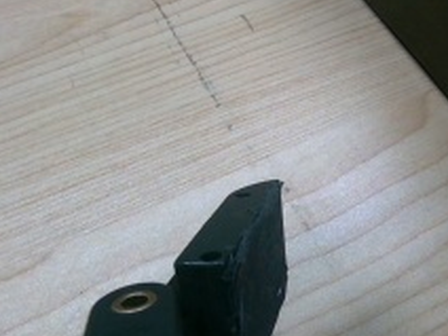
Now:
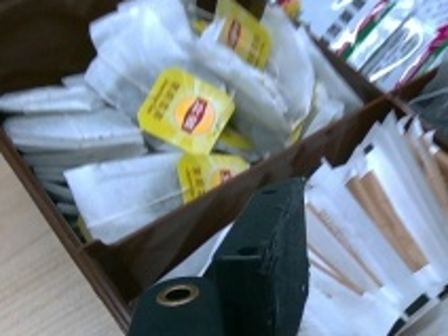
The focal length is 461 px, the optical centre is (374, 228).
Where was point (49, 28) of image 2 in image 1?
out of view
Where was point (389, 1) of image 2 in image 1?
out of view
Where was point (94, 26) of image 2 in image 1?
out of view
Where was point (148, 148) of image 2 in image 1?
out of view
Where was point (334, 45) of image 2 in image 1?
out of view
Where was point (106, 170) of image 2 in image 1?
out of view
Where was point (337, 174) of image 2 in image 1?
out of view
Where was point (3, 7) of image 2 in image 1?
out of view
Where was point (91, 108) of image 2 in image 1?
out of view
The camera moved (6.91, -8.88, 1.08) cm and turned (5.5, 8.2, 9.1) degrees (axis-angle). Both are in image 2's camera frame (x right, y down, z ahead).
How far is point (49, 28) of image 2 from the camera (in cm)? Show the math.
Match in image 1: out of view, so can't triangulate
Estimated depth: about 19.3 cm
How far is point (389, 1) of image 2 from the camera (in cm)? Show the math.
Match in image 1: out of view, so can't triangulate
Estimated depth: about 23.1 cm
